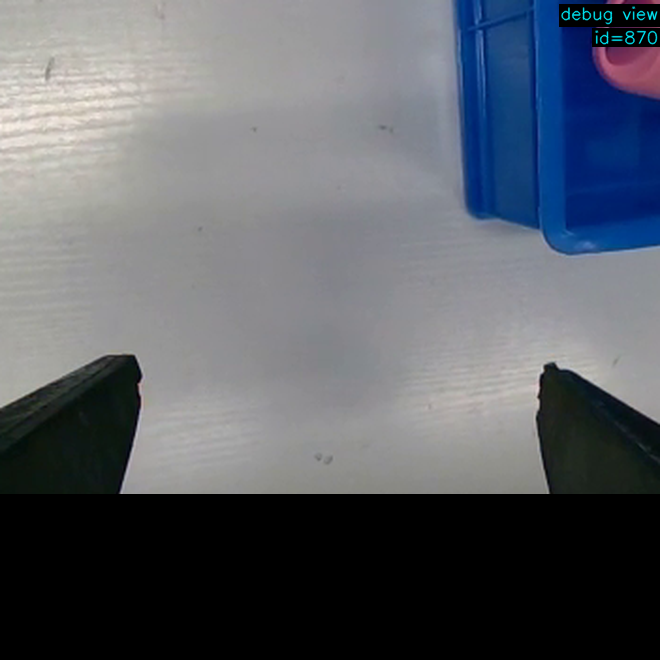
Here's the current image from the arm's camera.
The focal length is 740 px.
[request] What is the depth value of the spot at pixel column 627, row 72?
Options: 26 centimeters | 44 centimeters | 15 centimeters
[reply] 26 centimeters
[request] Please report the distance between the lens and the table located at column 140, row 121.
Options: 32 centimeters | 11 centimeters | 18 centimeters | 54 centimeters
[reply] 32 centimeters
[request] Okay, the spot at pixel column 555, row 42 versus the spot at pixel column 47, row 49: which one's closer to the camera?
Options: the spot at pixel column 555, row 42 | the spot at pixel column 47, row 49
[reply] the spot at pixel column 555, row 42
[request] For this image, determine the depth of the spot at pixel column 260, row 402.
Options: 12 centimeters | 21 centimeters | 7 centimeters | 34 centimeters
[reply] 34 centimeters
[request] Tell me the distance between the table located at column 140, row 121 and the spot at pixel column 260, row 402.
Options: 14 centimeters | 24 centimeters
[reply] 14 centimeters
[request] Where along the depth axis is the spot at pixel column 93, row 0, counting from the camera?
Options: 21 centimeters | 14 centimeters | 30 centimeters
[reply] 30 centimeters
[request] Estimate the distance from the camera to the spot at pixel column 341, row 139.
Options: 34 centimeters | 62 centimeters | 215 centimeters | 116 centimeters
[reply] 34 centimeters
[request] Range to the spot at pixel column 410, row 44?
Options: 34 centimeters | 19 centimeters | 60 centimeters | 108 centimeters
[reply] 34 centimeters
